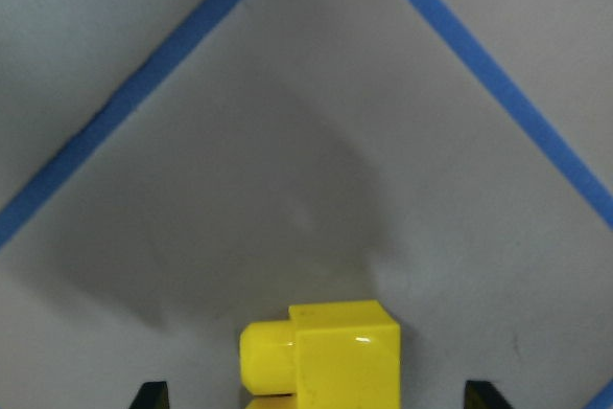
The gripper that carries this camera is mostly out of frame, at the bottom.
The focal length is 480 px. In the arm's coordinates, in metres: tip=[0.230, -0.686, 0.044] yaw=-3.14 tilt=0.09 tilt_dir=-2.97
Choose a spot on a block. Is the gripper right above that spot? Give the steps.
Block: pixel (326, 381)
Going straight down, the gripper lands at: (312, 372)
Offset right in the picture: about 0.005 m
Offset up in the picture: about -0.003 m
Picture right, in the arm's axes = (cos(yaw), sin(yaw)) = (cos(-3.14), sin(-3.14)) = (-1.000, -0.002)
Picture up, in the arm's axes = (-sin(yaw), cos(yaw)) = (0.002, -1.000)
Move = offset right * picture right + offset up * picture up = 0.005 * (-1.000, -0.002) + (-0.003) * (0.002, -1.000) = (-0.005, 0.003) m
New position = tip + move = (0.230, -0.686) + (-0.005, 0.003) = (0.225, -0.683) m
Distance to move = sqrt((-0.005)^2 + 0.003^2) = 0.006 m
Lined up (within 0.02 m)? 0.006 < 0.02, so yes
